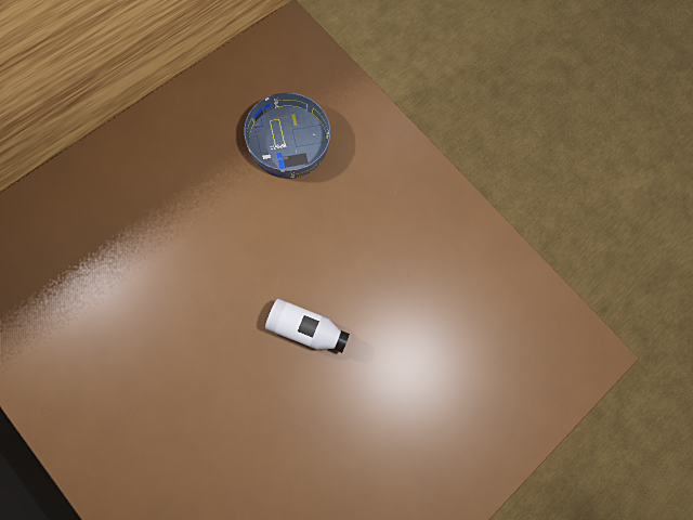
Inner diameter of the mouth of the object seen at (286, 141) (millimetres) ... 131 mm
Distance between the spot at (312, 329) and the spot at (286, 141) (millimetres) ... 316 mm
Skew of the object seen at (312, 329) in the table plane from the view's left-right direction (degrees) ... 21°
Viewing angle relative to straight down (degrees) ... 15°
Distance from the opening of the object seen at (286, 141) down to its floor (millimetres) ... 34 mm
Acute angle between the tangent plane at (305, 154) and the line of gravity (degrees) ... 90°
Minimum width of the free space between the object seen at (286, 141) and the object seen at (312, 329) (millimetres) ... 196 mm
